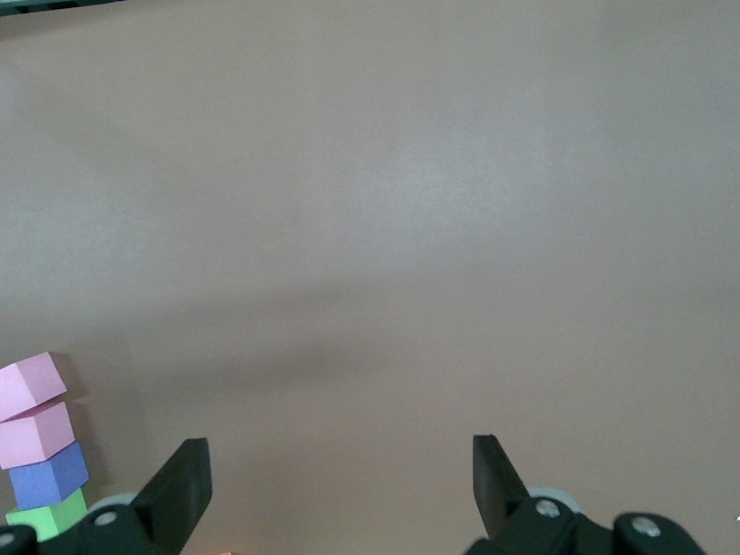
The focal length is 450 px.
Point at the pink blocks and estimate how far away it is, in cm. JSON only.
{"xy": [31, 384], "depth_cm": 58.2}
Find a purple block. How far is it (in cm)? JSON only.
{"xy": [46, 472], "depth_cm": 59.1}
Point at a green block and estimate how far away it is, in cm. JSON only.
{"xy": [46, 511], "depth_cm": 59.5}
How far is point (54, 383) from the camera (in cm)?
62.3
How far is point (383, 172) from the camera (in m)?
0.602
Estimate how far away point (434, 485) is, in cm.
65.2
